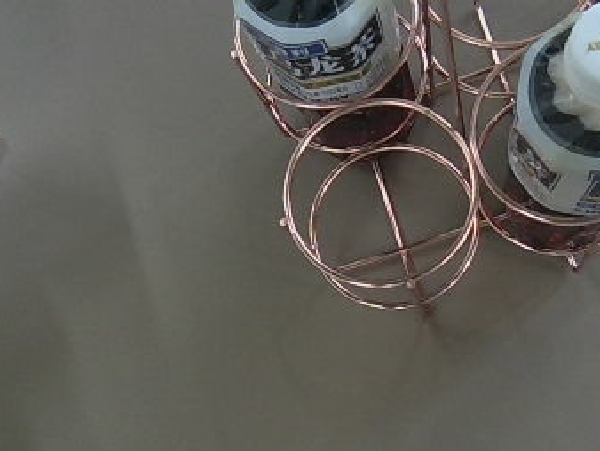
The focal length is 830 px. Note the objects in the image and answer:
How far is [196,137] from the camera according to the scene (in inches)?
20.74

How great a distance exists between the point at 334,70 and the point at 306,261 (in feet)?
0.527

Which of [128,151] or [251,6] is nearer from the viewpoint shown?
[251,6]

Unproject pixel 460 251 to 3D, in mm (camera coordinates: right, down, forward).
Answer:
(93, 15, 470)

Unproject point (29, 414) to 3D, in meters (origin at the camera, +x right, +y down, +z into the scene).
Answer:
(-0.160, 0.113, 0.502)

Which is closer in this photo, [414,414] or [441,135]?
[414,414]

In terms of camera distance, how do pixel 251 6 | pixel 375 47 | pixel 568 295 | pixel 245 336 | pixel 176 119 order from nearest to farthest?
1. pixel 251 6
2. pixel 375 47
3. pixel 568 295
4. pixel 245 336
5. pixel 176 119

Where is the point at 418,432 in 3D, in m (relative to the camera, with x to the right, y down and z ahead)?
(0.065, 0.115, 0.448)

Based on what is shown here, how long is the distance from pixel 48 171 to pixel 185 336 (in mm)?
142

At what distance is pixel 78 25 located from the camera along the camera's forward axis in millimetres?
566

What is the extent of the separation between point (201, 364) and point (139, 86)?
184 mm

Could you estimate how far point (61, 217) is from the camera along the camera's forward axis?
532 mm

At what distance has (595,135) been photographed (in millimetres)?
285

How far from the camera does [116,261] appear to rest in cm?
51.6

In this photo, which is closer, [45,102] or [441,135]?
[441,135]

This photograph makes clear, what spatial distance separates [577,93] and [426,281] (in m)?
0.215

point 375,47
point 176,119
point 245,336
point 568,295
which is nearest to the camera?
point 375,47

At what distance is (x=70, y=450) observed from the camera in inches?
19.31

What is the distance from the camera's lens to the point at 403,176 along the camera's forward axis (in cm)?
49.1

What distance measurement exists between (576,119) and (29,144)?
0.377 m

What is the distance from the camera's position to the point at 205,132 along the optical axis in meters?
0.526

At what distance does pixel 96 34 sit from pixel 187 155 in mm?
107

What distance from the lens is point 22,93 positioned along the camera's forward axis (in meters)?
0.562
